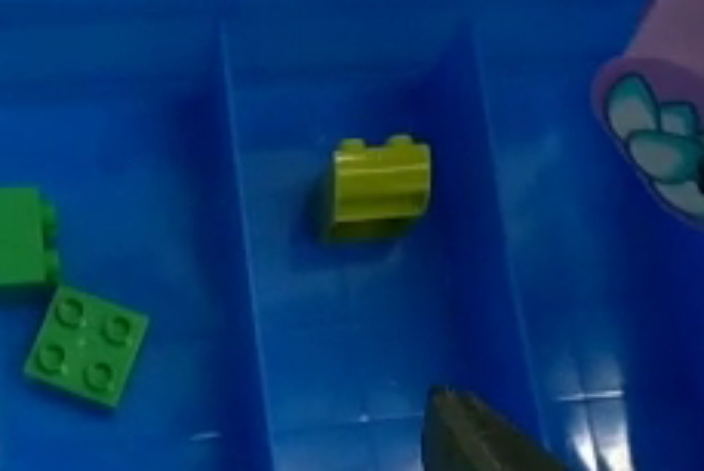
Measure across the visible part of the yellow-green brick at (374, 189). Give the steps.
True size ≈ 3.5 cm
Opposite edges: (327, 189), (431, 189)
Apparent size = 431 − 327 = 104 px
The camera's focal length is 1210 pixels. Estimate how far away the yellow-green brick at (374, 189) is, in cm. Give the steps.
Distance = focal length × true size / apparent size = 1210 × 3.5 / 104 = 40.7 cm
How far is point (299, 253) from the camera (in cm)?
42.2
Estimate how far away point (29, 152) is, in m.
0.417
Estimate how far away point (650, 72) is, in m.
0.290
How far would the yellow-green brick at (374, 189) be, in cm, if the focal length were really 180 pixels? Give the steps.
Distance = focal length × true size / apparent size = 180 × 3.5 / 104 = 6.1 cm
